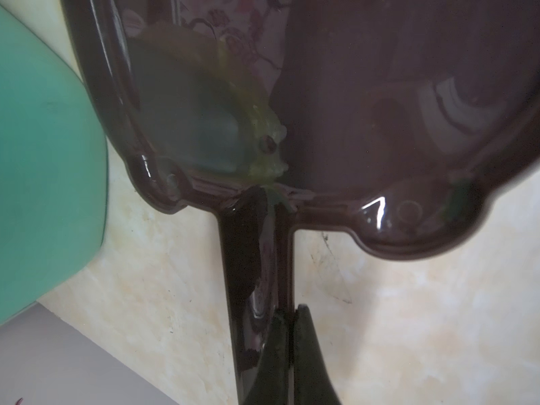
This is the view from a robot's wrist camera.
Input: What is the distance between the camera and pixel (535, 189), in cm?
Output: approx. 6.5 centimeters
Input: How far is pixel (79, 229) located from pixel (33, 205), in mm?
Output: approx. 42 millimeters
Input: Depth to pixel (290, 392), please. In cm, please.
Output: approx. 7.0 centimeters
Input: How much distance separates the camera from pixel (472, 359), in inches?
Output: approx. 3.9 inches
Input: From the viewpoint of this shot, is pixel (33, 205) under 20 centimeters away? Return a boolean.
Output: true
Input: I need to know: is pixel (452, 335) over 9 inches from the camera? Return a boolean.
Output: false
